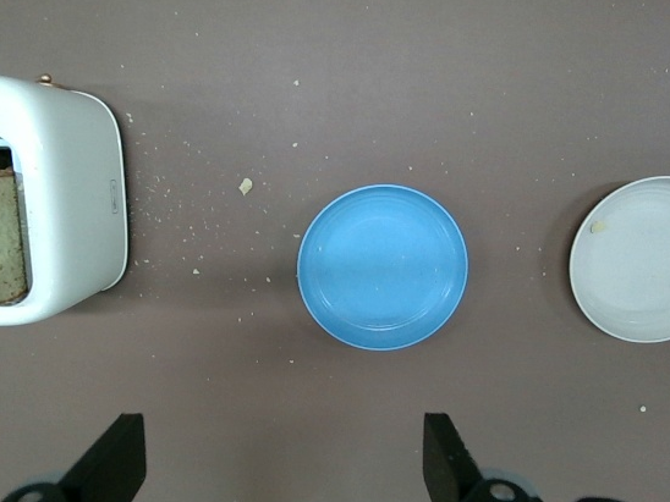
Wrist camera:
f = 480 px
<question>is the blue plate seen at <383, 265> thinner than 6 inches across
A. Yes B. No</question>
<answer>B.</answer>
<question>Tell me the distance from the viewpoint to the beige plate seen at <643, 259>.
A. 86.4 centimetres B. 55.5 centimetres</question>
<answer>B.</answer>
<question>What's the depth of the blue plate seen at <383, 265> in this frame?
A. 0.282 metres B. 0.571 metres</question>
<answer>B.</answer>
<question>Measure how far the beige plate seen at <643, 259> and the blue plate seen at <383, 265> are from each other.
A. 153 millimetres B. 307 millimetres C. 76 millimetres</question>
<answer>B.</answer>
